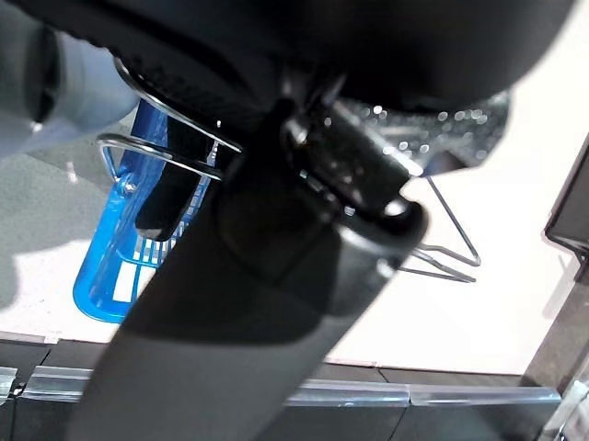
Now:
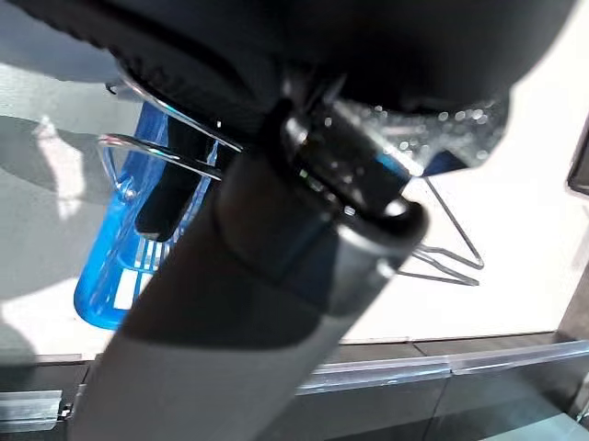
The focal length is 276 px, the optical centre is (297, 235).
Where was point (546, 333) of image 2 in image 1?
[512, 375]
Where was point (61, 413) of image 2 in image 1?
[12, 392]
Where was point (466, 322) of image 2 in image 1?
[433, 355]
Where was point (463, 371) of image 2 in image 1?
[421, 403]
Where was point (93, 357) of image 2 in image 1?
[55, 342]
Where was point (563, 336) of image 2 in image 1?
[529, 381]
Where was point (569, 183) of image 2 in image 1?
[546, 233]
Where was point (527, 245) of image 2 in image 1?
[500, 287]
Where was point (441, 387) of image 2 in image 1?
[398, 416]
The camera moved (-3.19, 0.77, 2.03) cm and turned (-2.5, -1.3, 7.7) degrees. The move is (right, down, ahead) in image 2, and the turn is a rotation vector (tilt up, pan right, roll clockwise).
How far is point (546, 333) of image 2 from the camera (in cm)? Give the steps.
Match in image 1: (512, 375)
Lens distortion: small
Corrected for the turn = (512, 375) rotated by (2.5, 1.3, -7.7) degrees = (534, 332)
Shift in x = 534 − 546 = -12 px
Pixels from centre = 534 − 297 = 237 px
Depth = (focal length × move right − pixels from centre × move ahead) / shift = (276 × (-3.19) − 237 × 2.03) / (-12) = (-880.44 − 481.11) / (-12) = -1361.55 / (-12) = 113.5 cm
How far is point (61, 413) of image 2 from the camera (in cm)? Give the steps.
Match in image 1: (12, 392)
Lens distortion: too large to triangulate
Estimated depth ≈ 41.4 cm
